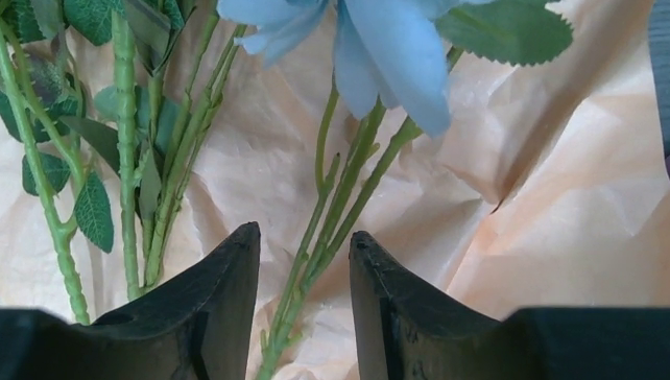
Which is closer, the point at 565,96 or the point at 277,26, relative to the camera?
the point at 277,26

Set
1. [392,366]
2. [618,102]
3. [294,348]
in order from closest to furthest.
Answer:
[392,366] → [618,102] → [294,348]

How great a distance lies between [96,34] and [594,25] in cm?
15.9

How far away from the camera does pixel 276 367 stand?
0.596 ft

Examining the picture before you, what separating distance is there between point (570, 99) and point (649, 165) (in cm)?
3.2

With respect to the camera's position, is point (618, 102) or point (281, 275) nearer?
point (618, 102)

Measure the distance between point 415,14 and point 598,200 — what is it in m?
0.107

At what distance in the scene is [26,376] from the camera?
0.033 metres

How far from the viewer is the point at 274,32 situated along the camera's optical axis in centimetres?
8.9

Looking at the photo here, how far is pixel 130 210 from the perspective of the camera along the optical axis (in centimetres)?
16.2

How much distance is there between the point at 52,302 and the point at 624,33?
23.4 centimetres

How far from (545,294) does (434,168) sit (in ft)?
0.198

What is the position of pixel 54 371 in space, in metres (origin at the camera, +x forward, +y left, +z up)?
(0.037, 0.024, -0.015)

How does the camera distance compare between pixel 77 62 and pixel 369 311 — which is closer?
pixel 369 311

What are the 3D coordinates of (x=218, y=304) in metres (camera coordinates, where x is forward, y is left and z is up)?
(0.087, 0.023, -0.022)

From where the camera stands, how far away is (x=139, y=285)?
17.7cm

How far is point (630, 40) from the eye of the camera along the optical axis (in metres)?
0.125

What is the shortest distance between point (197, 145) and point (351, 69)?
3.45 inches

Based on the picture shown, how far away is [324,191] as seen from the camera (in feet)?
0.524

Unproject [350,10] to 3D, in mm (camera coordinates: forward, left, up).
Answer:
(79, -3, 31)

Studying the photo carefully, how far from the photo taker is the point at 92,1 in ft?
0.464

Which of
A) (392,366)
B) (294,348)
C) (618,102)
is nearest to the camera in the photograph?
(392,366)

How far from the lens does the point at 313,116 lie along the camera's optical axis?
0.501 ft
